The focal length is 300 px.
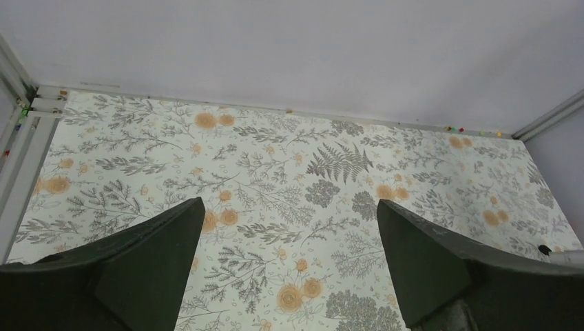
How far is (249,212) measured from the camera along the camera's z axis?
19.95 inches

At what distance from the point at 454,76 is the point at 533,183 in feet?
1.278

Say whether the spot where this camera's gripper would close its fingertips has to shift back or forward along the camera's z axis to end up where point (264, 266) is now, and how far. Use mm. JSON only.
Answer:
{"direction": "forward", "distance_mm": 319}

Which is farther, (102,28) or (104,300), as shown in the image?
(102,28)

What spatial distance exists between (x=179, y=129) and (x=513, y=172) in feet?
2.663

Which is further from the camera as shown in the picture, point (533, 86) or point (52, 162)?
point (533, 86)

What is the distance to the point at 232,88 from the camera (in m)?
0.583

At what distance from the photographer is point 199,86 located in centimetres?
56.9

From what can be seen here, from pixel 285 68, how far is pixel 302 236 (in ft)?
1.011

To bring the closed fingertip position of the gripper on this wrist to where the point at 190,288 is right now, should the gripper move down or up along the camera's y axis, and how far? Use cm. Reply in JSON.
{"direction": "down", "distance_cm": 15.4}

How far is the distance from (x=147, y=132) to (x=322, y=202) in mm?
343

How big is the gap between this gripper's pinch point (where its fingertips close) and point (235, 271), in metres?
0.344

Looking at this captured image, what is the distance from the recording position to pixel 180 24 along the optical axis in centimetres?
45.2

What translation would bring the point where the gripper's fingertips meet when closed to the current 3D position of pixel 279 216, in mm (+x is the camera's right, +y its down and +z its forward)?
(-22, 65, 368)

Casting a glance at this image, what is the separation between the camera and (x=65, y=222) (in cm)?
42.1

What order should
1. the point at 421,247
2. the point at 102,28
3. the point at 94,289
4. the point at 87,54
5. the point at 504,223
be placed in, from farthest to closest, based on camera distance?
the point at 504,223 > the point at 87,54 > the point at 102,28 > the point at 421,247 > the point at 94,289

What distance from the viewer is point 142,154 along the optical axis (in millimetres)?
504

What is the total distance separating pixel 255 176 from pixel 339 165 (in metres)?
0.178

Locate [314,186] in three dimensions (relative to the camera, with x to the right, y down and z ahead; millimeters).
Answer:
(40, 34, 568)

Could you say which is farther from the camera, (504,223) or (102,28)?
(504,223)

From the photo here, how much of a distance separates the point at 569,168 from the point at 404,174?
0.481 metres

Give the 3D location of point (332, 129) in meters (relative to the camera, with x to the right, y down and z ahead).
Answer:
(0.087, -0.087, 0.656)

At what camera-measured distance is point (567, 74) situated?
2.163 ft

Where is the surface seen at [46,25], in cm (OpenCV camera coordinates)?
(-36.5, -21.1, 43.3)

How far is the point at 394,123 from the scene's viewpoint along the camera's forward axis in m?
0.727

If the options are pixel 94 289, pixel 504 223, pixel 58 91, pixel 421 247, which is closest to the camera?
pixel 94 289

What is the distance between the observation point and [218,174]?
52.5 centimetres
